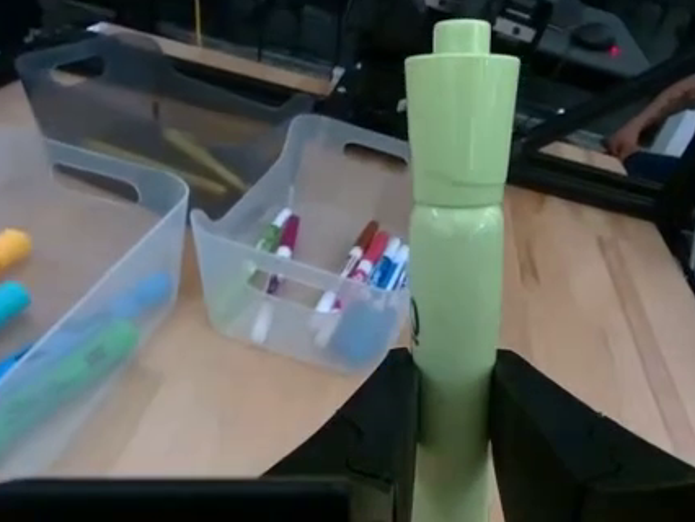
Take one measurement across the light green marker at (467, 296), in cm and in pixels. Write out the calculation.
Real size ≈ 1.6 cm
Edges: (411, 296), (501, 296)
Apparent size = 501 - 411 = 90 px
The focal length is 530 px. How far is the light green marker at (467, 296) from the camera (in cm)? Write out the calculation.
Depth = focal length · real size / apparent size = 530 · 1.6 / 90 = 9.4 cm
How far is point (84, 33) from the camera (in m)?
0.60
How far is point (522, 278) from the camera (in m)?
0.47
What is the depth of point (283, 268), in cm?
28.7
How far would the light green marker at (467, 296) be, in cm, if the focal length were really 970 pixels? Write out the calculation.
Depth = focal length · real size / apparent size = 970 · 1.6 / 90 = 17.2 cm
